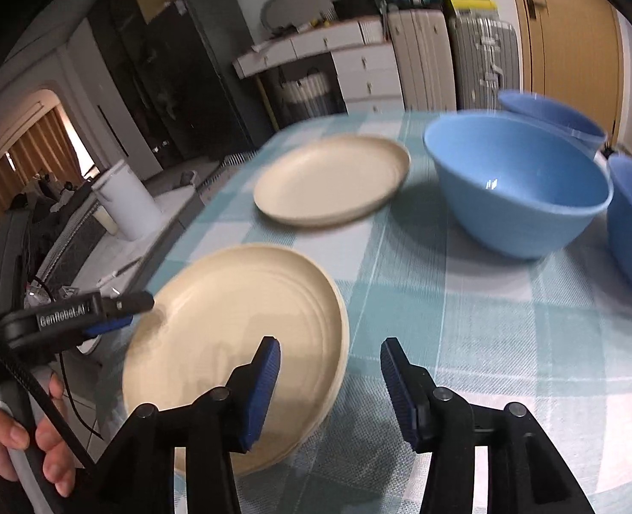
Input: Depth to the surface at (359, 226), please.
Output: 25.3 centimeters
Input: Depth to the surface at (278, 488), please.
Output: 11.6 centimeters
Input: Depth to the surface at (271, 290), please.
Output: 21.7 centimeters
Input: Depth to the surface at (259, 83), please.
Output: 148.8 centimeters
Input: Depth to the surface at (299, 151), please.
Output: 37.3 centimeters
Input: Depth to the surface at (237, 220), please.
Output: 33.2 centimeters
